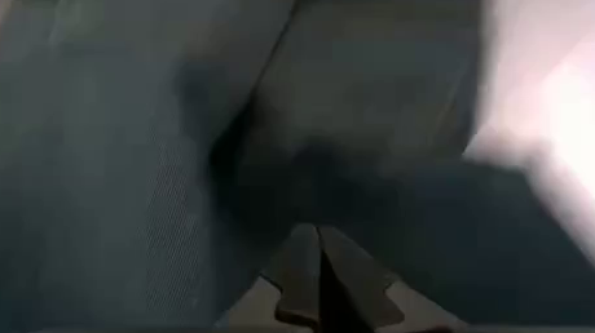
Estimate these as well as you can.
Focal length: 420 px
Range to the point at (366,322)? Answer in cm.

6.1

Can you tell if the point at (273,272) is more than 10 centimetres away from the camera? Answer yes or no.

No

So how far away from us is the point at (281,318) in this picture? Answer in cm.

6.0

